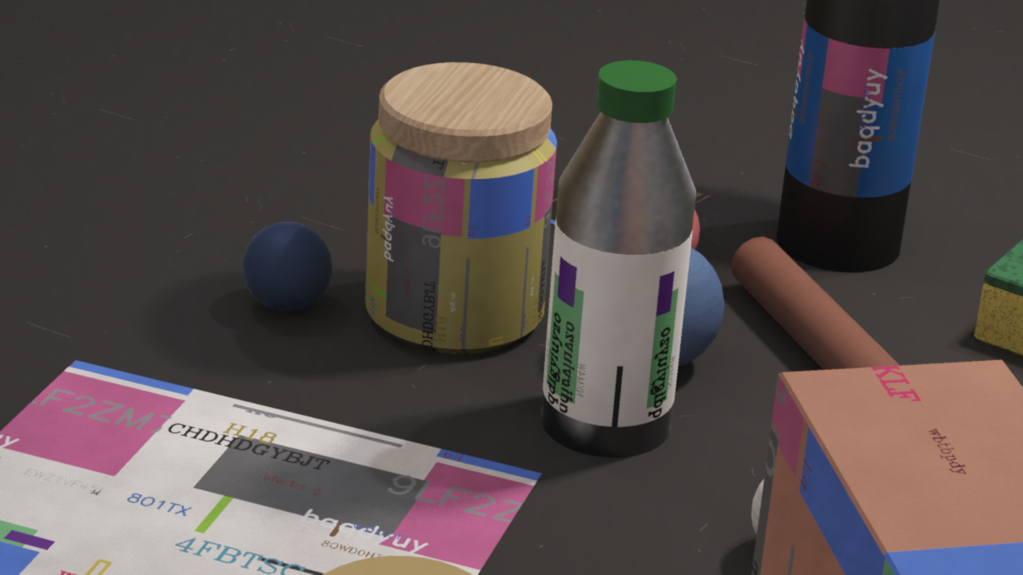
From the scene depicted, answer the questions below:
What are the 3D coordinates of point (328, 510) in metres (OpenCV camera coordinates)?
(-0.071, 0.087, 0.889)

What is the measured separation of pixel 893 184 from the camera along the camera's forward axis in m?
1.07

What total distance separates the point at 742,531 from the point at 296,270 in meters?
0.24

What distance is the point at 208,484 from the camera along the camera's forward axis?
90.0 centimetres

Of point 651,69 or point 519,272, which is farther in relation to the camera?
point 519,272

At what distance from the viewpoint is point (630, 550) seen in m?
0.88

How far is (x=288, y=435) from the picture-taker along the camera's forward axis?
93.4 cm

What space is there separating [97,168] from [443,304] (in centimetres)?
24.6

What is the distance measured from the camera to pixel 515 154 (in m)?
0.96

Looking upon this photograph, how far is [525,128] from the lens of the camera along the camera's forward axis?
95.5cm

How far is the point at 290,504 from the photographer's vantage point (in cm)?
89.1

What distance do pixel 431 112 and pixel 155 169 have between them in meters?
0.23

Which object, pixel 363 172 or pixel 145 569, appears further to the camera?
pixel 363 172

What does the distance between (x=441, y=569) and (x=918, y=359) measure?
42.0cm

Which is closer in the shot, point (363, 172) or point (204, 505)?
point (204, 505)

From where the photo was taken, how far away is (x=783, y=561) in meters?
0.59

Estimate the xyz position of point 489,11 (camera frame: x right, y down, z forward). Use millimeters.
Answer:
(-13, -162, 1348)

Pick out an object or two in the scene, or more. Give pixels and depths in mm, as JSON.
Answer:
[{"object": "jar", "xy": [459, 207], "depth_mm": 958}, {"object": "ball", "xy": [287, 266], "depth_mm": 998}]
